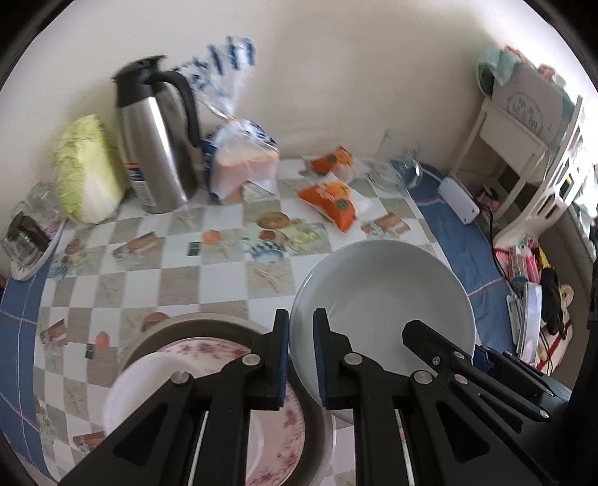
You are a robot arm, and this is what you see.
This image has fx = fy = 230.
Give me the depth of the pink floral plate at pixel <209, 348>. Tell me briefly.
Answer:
Estimated at 21.0 centimeters.
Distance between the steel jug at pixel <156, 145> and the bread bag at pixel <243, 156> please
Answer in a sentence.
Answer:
I'd say 14.3 centimeters.
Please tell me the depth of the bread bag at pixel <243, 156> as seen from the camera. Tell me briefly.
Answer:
Looks like 30.9 centimeters.
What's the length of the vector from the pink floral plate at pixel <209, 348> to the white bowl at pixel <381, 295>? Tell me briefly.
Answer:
Around 17.3 centimeters.
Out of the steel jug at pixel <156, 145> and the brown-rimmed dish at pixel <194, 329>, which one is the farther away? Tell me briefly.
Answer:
The steel jug.
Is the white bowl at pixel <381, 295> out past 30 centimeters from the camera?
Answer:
no
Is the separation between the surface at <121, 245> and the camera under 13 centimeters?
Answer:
no
